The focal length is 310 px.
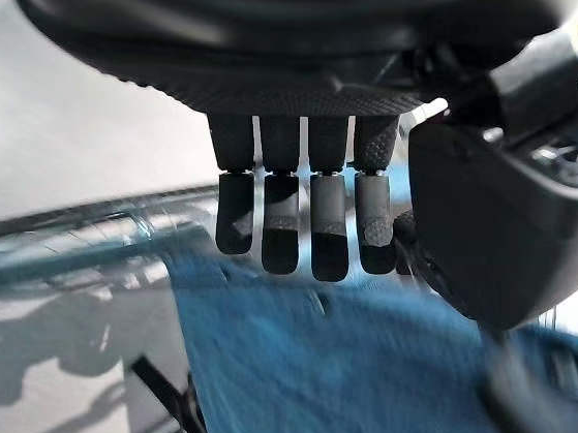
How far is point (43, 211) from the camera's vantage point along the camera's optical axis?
61.8 cm

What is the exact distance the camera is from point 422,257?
97mm

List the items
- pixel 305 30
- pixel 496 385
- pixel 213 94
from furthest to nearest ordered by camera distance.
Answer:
pixel 496 385
pixel 213 94
pixel 305 30

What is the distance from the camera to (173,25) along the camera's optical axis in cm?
4.7

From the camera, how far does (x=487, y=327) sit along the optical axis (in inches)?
3.33

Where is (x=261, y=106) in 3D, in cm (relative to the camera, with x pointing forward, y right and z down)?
(8.0, -0.7, -2.8)

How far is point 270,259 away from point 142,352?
0.738 meters

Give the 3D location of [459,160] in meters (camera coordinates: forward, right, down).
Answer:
(0.063, 0.035, -0.011)

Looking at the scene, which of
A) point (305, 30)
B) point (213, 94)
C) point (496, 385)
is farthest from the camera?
point (496, 385)

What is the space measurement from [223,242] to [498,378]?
0.435 feet

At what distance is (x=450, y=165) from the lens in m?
0.066

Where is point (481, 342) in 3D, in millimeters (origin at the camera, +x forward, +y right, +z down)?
(144, 91, 59)

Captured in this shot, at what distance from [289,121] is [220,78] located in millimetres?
64

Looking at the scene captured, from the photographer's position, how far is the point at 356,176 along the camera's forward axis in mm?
145

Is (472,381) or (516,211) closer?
(516,211)

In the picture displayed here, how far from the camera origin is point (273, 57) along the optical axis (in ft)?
0.176

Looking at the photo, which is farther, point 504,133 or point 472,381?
point 472,381

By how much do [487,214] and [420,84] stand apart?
30 millimetres

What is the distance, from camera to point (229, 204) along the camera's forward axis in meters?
0.143

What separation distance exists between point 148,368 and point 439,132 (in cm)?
85.0

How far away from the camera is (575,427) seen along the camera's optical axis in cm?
10.8

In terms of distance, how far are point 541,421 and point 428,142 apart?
0.124 meters

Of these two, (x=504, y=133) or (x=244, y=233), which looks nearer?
(x=504, y=133)
